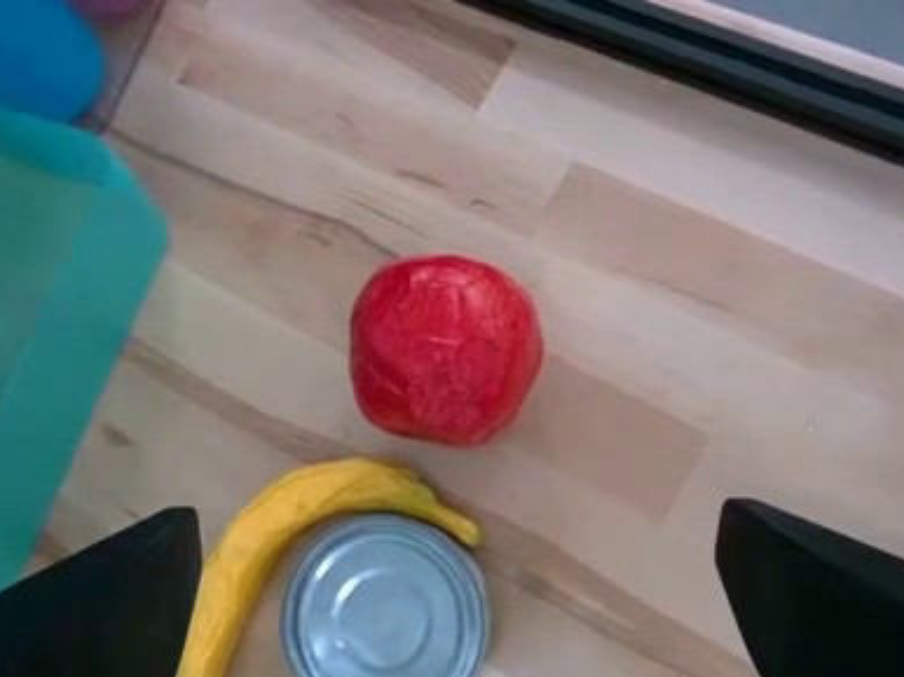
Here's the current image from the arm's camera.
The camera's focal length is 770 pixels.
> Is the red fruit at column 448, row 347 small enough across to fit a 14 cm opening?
Yes
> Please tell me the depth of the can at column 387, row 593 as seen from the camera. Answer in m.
0.313
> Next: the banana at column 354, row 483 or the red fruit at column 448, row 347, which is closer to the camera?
red fruit
